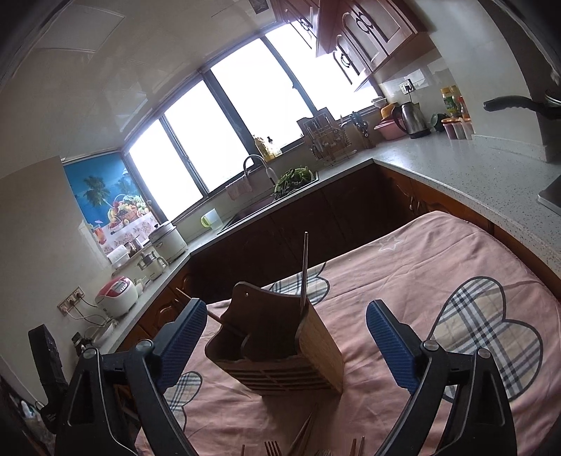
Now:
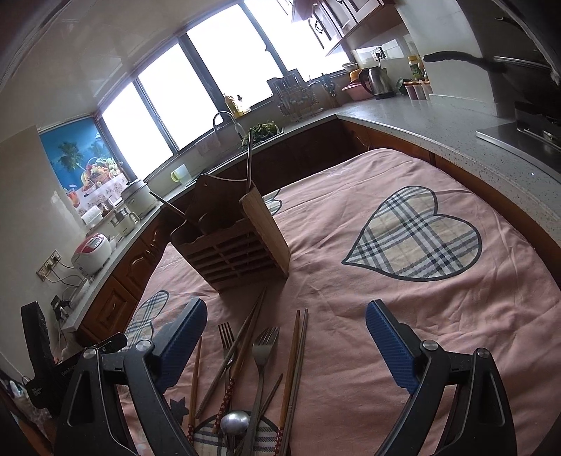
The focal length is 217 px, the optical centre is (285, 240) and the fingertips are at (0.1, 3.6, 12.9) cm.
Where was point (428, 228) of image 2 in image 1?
[496, 341]
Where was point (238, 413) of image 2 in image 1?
out of view
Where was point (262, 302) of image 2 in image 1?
[313, 422]
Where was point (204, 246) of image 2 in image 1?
[248, 368]
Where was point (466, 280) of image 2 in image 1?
[522, 404]
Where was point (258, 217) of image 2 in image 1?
[315, 347]
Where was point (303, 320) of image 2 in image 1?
[359, 447]
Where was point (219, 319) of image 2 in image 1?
[264, 429]
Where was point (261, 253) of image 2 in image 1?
[315, 380]
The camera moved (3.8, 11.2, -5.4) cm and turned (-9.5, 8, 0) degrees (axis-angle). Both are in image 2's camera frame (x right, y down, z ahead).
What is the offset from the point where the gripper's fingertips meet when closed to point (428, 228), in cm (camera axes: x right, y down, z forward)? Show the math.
Same point in image 1: (496, 341)
Lens distortion: too large to triangulate
Estimated depth ≈ 25.0 cm
Right of the camera ≈ 19.6 cm
Down from the camera ≈ -1.6 cm
Offset = (right, down, depth) − fingertips = (19.6, -1.6, 25.0) − (0.1, 3.6, 12.9) = (19.5, -5.2, 12.1) cm
Between the fingers? no
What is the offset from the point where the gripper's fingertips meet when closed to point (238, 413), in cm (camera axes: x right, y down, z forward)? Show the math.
Same point in image 1: out of view, so can't triangulate
Estimated depth ≈ 17.7 cm
Right of the camera ≈ -5.1 cm
Down from the camera ≈ 19.1 cm
Offset = (right, down, depth) − fingertips = (-5.1, 19.1, 17.7) − (0.1, 3.6, 12.9) = (-5.2, 15.5, 4.8) cm
Between the fingers? no
